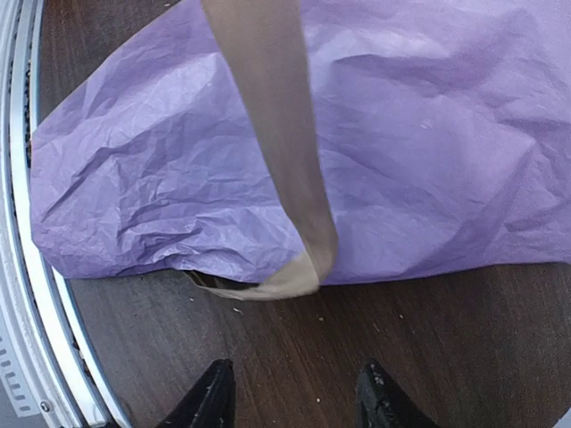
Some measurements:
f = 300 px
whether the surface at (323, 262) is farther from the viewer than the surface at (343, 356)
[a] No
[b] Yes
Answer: a
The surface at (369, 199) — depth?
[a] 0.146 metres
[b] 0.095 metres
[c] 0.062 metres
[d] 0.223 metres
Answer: a
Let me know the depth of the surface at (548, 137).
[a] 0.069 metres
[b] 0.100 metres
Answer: b
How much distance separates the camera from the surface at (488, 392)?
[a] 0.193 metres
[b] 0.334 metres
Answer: a
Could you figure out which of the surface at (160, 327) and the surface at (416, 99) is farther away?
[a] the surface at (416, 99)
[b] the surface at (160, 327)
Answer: b
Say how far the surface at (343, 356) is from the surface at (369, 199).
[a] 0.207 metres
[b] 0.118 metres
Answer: b
